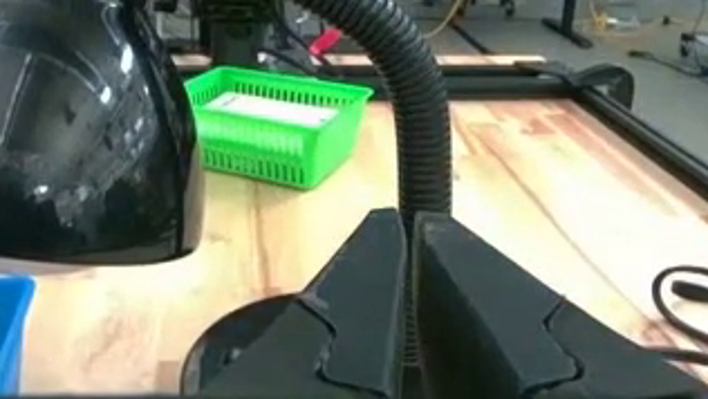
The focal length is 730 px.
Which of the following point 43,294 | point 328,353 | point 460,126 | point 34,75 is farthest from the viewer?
point 460,126

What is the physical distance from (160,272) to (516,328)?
16.34 inches

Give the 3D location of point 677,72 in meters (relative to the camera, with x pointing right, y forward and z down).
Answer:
(1.735, 3.849, -0.681)

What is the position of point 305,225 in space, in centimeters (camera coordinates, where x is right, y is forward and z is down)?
(-3.4, 52.0, 1.7)

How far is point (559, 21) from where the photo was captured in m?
4.62

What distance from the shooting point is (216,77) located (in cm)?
65.8

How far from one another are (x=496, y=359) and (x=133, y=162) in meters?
0.19

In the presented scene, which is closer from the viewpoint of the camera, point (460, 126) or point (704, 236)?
point (704, 236)

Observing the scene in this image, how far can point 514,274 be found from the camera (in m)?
0.08

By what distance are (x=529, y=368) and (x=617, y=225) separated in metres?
0.50

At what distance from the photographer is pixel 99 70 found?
9.35 inches

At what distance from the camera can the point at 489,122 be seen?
0.72 meters

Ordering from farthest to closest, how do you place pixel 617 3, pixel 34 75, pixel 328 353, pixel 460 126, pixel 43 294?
pixel 617 3 → pixel 460 126 → pixel 43 294 → pixel 34 75 → pixel 328 353

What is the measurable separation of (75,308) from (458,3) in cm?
431.9

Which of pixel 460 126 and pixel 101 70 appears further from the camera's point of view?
pixel 460 126

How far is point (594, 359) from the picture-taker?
0.07m

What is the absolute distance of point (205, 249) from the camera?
485mm

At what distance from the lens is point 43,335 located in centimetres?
39.9

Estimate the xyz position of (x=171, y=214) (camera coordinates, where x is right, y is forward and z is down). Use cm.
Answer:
(-6.1, 24.7, 0.4)

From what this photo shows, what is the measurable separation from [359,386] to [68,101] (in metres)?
0.20

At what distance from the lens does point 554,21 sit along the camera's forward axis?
4.61 m

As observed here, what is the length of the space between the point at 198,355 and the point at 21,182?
0.17 metres

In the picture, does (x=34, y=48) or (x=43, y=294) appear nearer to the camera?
(x=34, y=48)
